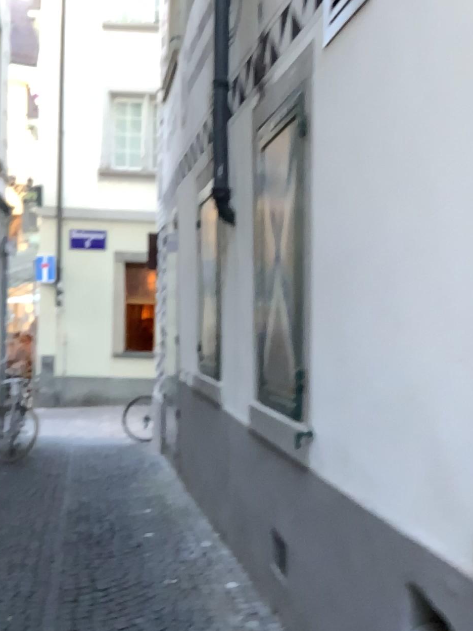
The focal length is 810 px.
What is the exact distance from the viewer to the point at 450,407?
213cm

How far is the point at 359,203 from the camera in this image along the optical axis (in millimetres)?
2893

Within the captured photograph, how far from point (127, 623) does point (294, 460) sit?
3.65 feet

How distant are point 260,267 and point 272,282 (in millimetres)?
270

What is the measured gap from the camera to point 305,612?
3.50 metres

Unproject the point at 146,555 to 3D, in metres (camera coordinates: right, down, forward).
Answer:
(-0.55, 1.46, 4.93)

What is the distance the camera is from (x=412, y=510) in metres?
2.36

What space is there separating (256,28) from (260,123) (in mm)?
572

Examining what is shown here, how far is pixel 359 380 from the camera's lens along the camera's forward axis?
289cm

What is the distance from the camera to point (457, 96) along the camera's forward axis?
210 cm

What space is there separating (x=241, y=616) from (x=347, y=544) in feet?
3.91

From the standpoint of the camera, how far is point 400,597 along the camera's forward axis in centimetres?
241

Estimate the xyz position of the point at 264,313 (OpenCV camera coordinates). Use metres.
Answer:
(0.15, -0.01, 4.42)

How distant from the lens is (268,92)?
428 centimetres

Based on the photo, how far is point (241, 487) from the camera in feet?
16.0

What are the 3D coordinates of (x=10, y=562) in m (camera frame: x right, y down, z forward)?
(-1.31, 1.44, 4.73)
